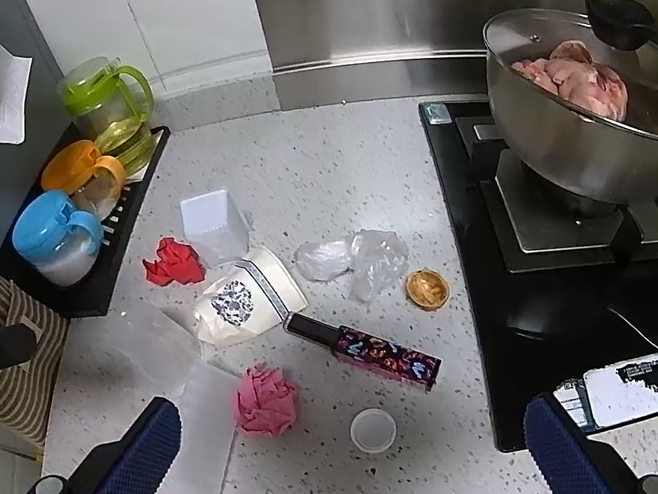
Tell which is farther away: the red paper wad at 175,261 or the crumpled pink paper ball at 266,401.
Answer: the red paper wad
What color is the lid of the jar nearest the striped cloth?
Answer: Bright blue
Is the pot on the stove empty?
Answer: No, the pot has pale pink pieces that look like raw meat in it.
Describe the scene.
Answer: A speckled kitchen counter is littered with crumpled paper, clear plastic, a flattened paper cup, small caps and a dark patterned tube. Jars with colorful lids stand in a black rack on the left, and a metal pot sits on a black stove on the right. Two dark blue gripper fingers show at the bottom.
